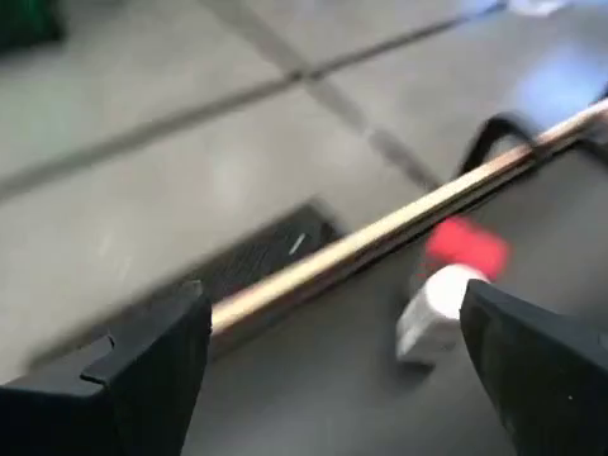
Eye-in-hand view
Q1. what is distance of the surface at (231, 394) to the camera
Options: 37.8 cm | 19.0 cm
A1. 37.8 cm

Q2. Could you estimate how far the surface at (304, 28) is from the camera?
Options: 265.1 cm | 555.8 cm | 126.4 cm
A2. 265.1 cm

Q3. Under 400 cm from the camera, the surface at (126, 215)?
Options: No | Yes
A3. Yes

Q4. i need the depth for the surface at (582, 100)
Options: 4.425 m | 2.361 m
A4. 2.361 m

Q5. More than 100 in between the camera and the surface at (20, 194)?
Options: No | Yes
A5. No

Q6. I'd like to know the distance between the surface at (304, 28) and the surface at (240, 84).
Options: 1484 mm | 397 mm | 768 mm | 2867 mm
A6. 768 mm

